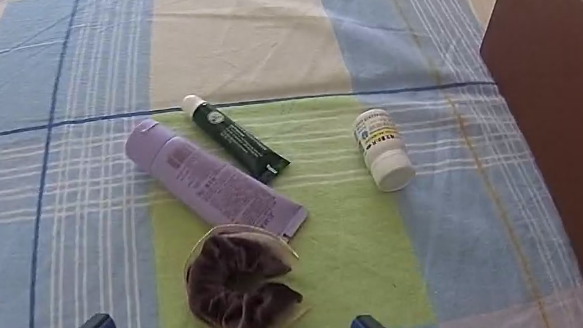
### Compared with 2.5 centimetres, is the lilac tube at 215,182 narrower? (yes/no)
no

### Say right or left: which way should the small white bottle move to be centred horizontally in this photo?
left

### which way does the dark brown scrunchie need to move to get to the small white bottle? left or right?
right

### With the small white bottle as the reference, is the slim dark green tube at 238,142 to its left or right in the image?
left

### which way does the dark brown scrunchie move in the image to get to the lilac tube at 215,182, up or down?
up

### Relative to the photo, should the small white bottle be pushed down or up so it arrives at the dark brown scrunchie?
down

